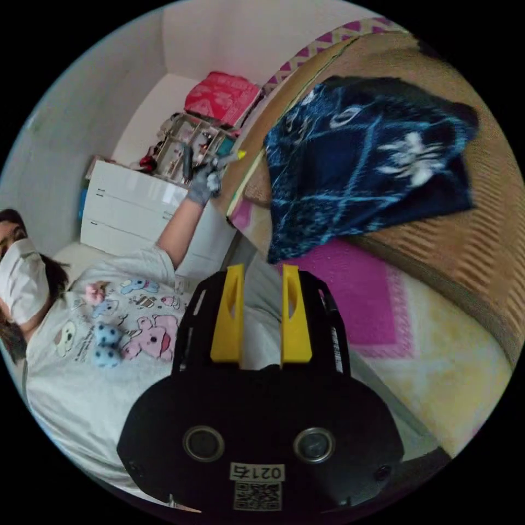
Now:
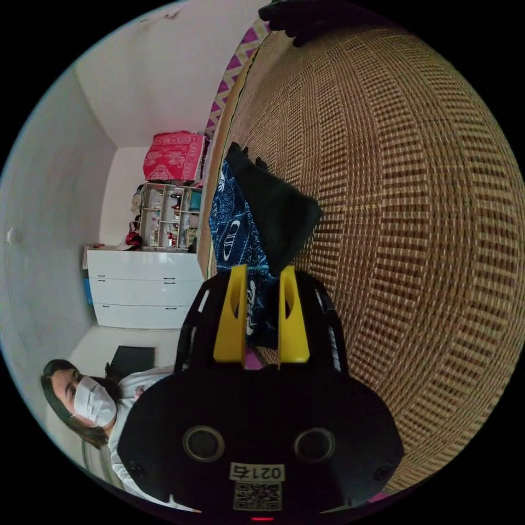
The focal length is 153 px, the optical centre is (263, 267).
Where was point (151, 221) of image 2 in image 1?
[172, 152]
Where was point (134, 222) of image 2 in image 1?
[155, 147]
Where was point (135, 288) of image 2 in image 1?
[131, 213]
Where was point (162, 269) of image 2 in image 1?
[165, 202]
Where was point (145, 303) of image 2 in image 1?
[135, 232]
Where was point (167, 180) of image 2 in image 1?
[206, 117]
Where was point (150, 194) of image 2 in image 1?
[181, 125]
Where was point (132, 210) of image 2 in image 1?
[157, 135]
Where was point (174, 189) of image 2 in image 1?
[209, 128]
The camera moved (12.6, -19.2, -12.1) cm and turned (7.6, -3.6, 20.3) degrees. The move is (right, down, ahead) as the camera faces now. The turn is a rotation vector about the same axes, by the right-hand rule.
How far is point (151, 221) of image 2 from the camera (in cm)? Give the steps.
Match in image 1: (172, 152)
Lens distortion: too large to triangulate
Estimated depth ≈ 227.1 cm
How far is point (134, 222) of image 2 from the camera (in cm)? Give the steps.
Match in image 1: (155, 147)
Lens distortion: too large to triangulate
Estimated depth ≈ 209.7 cm
